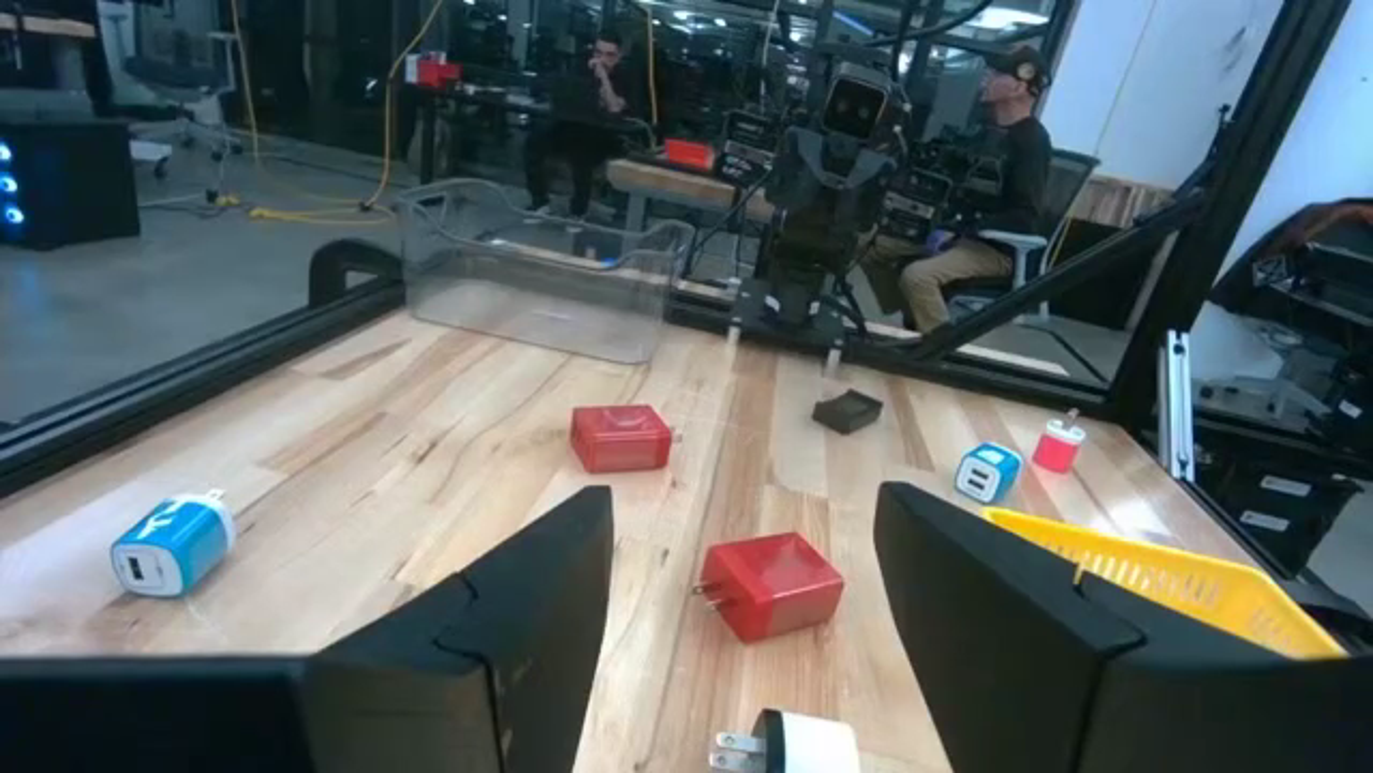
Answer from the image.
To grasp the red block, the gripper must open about 7 cm.
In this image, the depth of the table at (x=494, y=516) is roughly 39 cm.
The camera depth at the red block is 34 cm.
